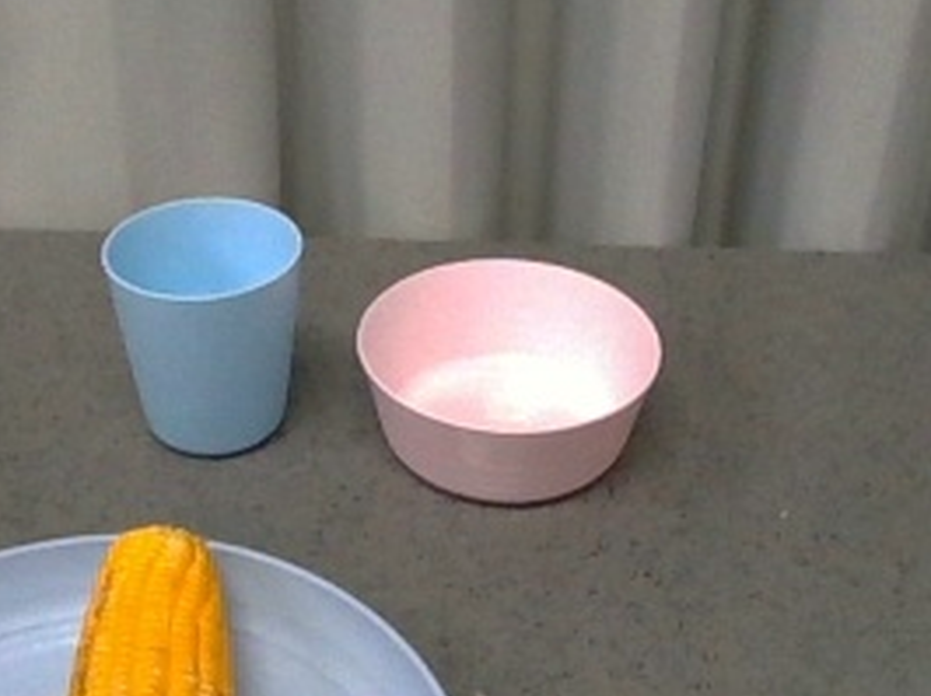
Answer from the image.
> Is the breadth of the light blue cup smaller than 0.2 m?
yes
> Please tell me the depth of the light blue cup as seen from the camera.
0.541 m
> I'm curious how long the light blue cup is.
0.105 m
